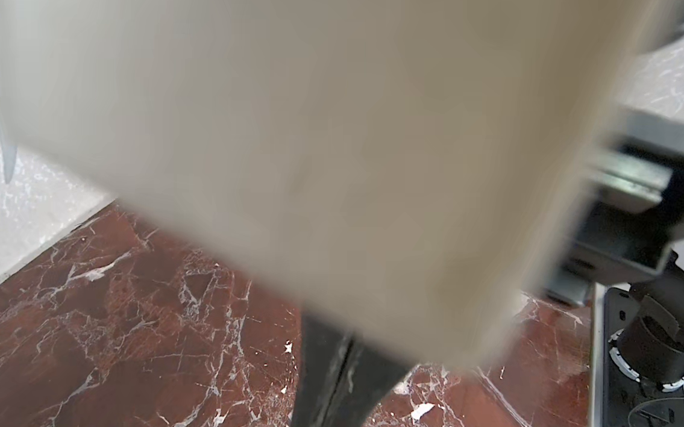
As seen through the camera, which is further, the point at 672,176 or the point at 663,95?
the point at 663,95

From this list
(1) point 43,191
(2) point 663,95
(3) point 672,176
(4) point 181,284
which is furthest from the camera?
(2) point 663,95

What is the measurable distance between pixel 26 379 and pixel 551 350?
0.60 m

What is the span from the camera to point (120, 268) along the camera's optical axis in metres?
0.54

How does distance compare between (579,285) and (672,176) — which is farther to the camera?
(579,285)

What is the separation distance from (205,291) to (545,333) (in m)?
0.42

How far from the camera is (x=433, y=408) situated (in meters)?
0.42

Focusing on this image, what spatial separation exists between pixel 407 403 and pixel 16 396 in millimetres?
420

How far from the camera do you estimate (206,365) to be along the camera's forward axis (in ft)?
1.44

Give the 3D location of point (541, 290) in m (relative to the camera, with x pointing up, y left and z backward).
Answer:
(-0.022, -0.058, -0.123)

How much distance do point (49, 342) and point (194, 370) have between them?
0.19 m

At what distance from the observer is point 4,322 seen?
18.23 inches

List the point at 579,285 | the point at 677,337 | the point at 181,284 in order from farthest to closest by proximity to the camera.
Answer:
the point at 181,284
the point at 677,337
the point at 579,285

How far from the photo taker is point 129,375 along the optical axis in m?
0.42

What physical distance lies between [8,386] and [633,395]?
0.67m

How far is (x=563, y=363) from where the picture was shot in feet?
1.55

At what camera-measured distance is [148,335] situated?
0.46m

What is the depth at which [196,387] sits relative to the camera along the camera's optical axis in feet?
1.38

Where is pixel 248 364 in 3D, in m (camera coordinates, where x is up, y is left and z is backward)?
(-0.161, 0.108, -0.446)

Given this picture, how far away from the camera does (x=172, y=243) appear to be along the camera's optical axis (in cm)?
58.3

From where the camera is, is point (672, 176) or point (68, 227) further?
point (68, 227)

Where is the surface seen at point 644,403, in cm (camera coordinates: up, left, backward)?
(-18.0, -30.1, -42.4)

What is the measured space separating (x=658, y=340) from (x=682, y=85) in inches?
14.21
